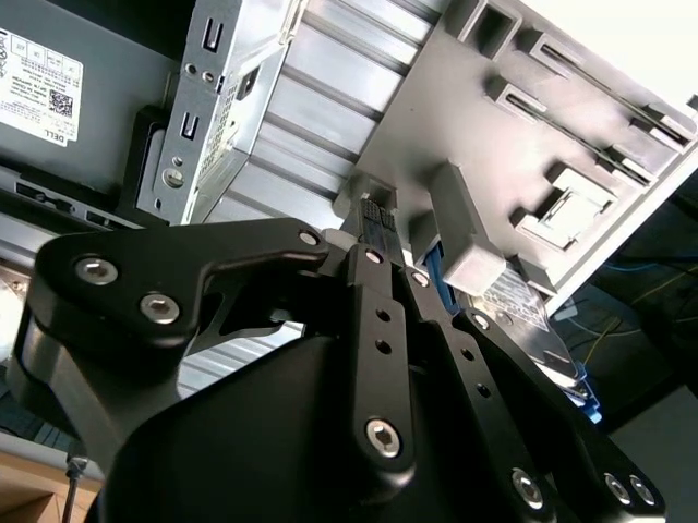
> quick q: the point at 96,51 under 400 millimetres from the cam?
yep
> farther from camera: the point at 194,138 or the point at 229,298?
the point at 194,138
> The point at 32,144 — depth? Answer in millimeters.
approximately 202 millimetres
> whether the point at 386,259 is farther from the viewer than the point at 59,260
yep
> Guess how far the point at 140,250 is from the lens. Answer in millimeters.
approximately 81 millimetres
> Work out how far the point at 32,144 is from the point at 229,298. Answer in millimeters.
approximately 173 millimetres
